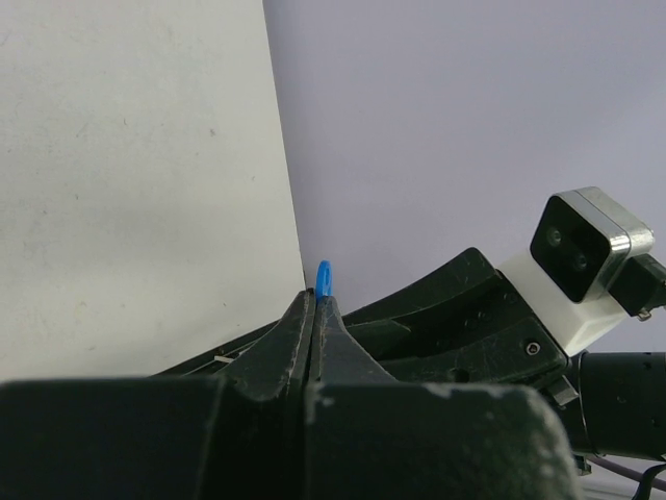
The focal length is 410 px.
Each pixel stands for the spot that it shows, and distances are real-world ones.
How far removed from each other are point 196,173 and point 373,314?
467mm

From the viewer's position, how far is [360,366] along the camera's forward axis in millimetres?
83

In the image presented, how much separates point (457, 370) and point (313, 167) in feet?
2.21

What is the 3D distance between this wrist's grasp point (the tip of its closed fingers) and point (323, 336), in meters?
0.05

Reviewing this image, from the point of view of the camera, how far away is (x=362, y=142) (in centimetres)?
75.0

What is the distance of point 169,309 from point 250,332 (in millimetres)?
159

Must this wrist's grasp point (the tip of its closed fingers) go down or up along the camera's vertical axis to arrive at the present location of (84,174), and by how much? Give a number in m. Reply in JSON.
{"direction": "up", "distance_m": 0.106}

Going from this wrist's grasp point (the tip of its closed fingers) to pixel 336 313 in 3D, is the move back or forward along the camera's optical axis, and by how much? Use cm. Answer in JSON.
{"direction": "back", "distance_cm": 2.8}

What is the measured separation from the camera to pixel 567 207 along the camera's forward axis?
0.18 meters

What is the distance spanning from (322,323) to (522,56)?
657mm

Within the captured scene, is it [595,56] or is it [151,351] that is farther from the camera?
[595,56]

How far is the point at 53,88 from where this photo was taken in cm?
42.8

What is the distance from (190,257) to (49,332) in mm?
198

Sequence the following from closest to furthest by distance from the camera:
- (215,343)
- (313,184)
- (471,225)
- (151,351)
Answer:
(151,351) < (215,343) < (471,225) < (313,184)

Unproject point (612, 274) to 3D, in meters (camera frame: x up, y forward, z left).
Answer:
(-0.009, 0.178, -0.124)

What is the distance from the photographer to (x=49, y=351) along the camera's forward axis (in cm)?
40.5

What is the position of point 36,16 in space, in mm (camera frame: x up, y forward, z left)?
(248, 421, 305)

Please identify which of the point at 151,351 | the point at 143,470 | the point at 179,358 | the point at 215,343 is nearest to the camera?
the point at 143,470

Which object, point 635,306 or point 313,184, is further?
point 313,184

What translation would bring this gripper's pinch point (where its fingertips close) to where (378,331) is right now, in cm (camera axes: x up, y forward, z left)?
(-1.9, 4.4, -2.7)

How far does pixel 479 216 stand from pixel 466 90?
20.3 cm

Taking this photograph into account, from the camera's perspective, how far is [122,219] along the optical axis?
48.3 centimetres

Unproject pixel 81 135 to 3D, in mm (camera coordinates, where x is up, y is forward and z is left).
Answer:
(132, 450, 277)

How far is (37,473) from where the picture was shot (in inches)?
1.16

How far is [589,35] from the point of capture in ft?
1.86

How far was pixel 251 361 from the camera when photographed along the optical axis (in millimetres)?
85
